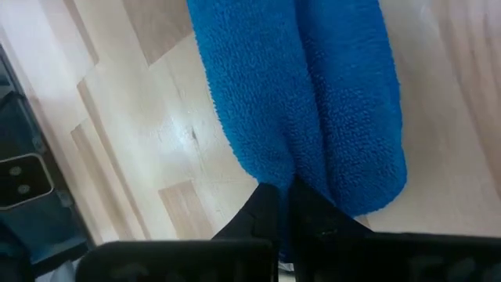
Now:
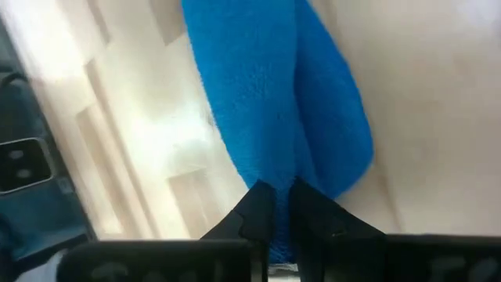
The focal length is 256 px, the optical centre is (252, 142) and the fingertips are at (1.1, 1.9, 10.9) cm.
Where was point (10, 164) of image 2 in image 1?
[11, 180]
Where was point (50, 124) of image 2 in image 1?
[48, 139]
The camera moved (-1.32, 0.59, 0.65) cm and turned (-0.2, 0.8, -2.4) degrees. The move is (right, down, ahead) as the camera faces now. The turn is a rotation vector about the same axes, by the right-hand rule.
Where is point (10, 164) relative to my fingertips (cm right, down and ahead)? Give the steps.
Same point in image 1: (11, 180)
Lens distortion: small
Corrected for the turn = (11, 180) rotated by (0.2, -0.8, 2.4) degrees = (3, 169)
Disparity in x = 3 - 10 = -7 px, too small to triangulate
Depth by eye ≈ 22.0 cm
Right of the camera ≈ -21.1 cm
Down from the camera ≈ 2.0 cm
Offset = (right, down, depth) - fingertips = (-21.1, 2.0, 22.0) - (1.1, 1.9, 10.9) = (-22.2, 0.1, 11.1) cm
Would closing now pinch that exact spot? no
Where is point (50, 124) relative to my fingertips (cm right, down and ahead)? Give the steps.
Same point in image 1: (48, 139)
Lens distortion: small
Corrected for the turn = (48, 139) rotated by (0.2, -0.8, 2.4) degrees = (42, 129)
Disparity in x = 42 - 50 = -8 px, too small to triangulate
Depth by eye ≈ 24.5 cm
Right of the camera ≈ -19.6 cm
Down from the camera ≈ -1.8 cm
Offset = (right, down, depth) - fingertips = (-19.6, -1.8, 24.5) - (1.1, 1.9, 10.9) = (-20.7, -3.7, 13.6) cm
Would closing now pinch that exact spot? no
